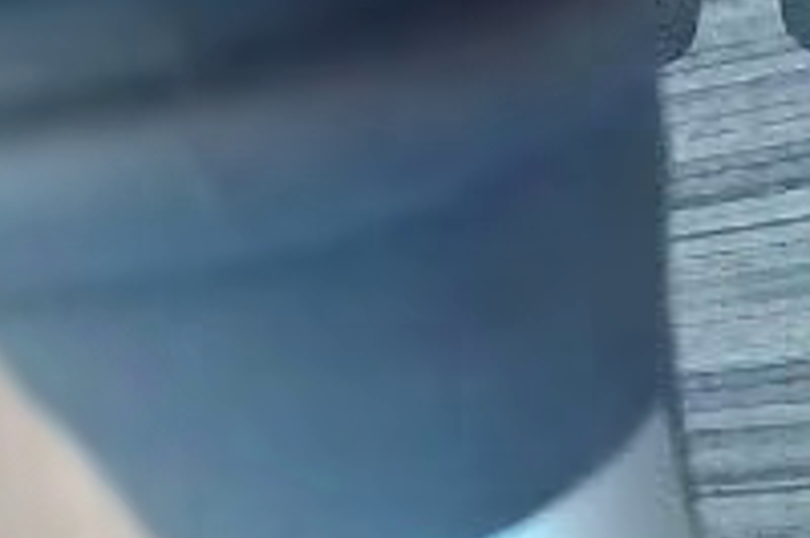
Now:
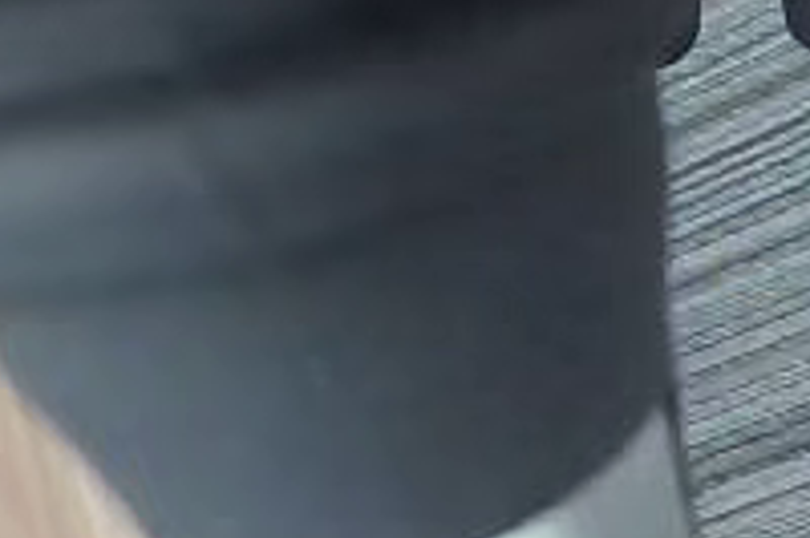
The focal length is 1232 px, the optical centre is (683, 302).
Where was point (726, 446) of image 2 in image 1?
[802, 150]
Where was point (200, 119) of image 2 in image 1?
on the gripper
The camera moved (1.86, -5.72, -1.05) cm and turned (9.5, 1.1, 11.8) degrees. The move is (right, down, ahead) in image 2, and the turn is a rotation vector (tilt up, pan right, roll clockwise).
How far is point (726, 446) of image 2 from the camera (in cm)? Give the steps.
Same point in image 1: (802, 150)
Lens distortion: small
Corrected for the turn = (802, 150) rotated by (-9.5, -1.1, -11.8) degrees = (765, 335)
Parallax in y = 335 - 446 = -111 px
Pixels from centre = 335 - 302 = 33 px
Depth = (focal length * move down - pixels from centre * move ahead) / parallax = (1232 * (-5.72) - 33 * (-1.05)) / (-111) = (-7047.04 - (-34.65)) / (-111) = -7012.39 / (-111) = 63.2 cm
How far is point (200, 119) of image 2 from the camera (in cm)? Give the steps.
Same point in image 1: it moves with the camera, so can't triangulate
Depth ≈ 4.7 cm
